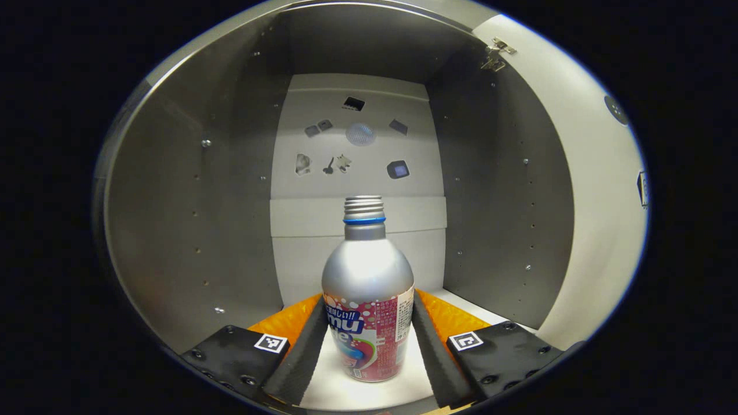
the point at 417,324 range from camera: 10 cm
distance from camera to the point at 344,166: 35 cm
the point at 320,156 vs the point at 255,143 closest: The point at 255,143
larger camera distance the point at 515,202 or the point at 387,324: The point at 515,202
measured distance the point at 358,306 to the point at 515,202: 25 cm
depth at the point at 358,306: 9 cm
